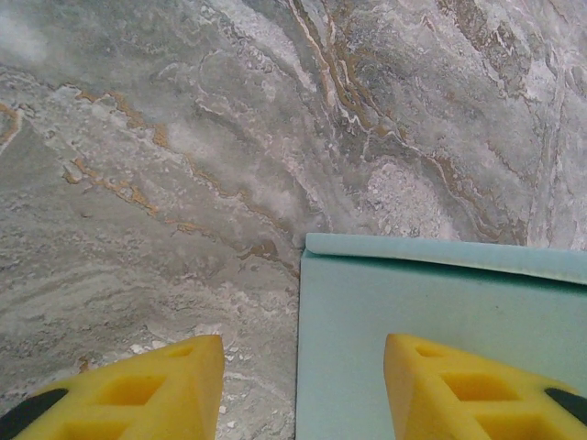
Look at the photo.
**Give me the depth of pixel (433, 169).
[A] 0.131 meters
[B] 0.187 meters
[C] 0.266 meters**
[B] 0.187 meters

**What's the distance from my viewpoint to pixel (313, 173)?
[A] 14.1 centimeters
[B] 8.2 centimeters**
[A] 14.1 centimeters

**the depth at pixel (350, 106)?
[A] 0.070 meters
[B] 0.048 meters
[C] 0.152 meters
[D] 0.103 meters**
[C] 0.152 meters

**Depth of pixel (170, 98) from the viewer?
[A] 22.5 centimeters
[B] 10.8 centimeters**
[B] 10.8 centimeters

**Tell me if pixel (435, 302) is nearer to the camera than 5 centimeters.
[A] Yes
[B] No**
[B] No

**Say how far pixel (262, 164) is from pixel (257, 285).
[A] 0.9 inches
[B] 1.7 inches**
[B] 1.7 inches

